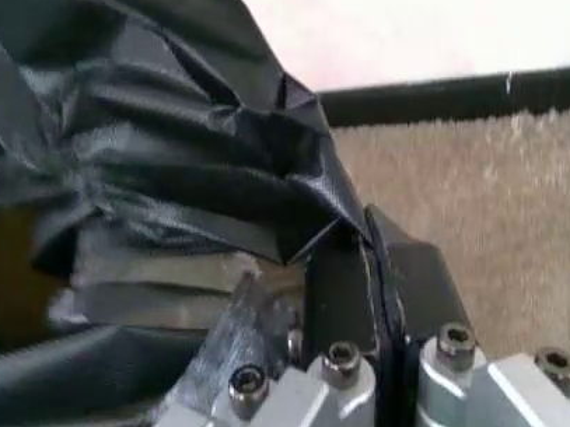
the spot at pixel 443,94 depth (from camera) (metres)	0.560
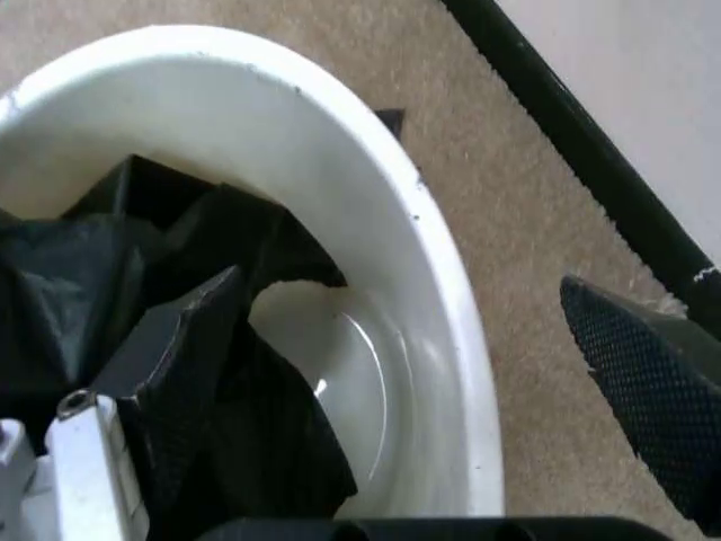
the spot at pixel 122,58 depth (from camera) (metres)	0.154
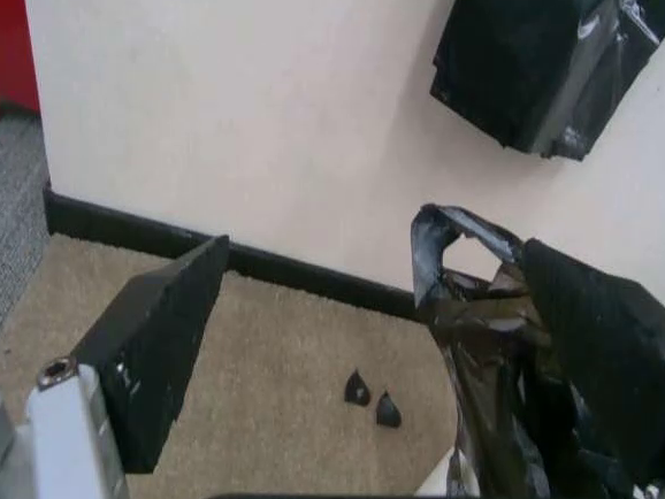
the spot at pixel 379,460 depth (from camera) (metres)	0.568
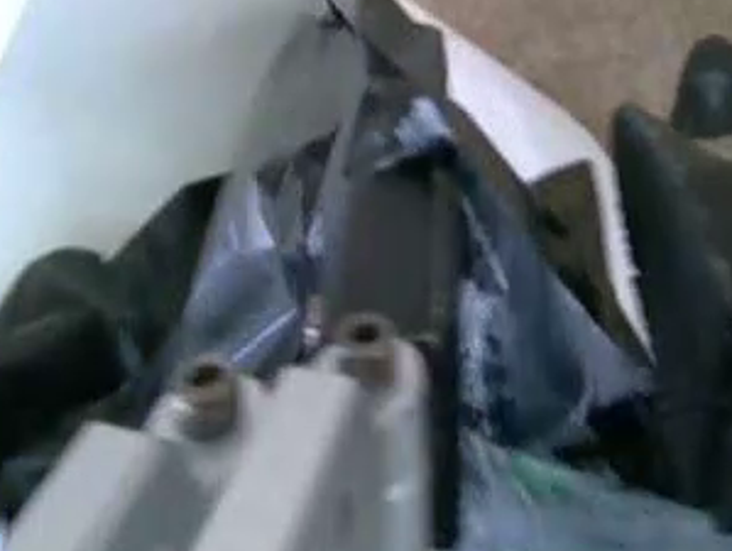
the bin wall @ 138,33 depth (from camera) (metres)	0.361
